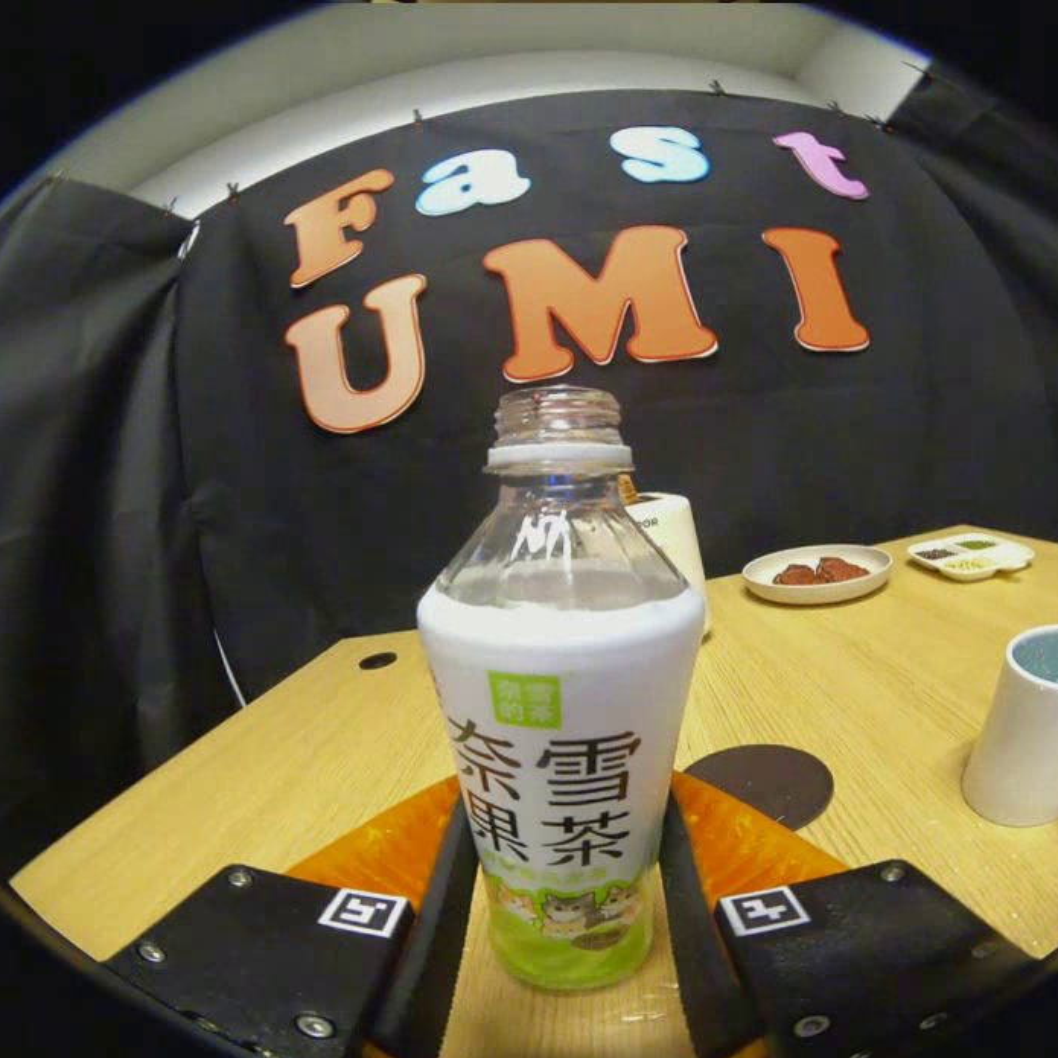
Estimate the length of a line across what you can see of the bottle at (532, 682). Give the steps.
True size ≈ 5.0 cm
Opposite edges: (429, 666), (683, 707)
Size in pixels = √((683 - 429)² + (707 - 666)²) = 257 px
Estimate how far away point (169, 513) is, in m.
0.695
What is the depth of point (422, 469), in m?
0.760
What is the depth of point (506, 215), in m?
0.650
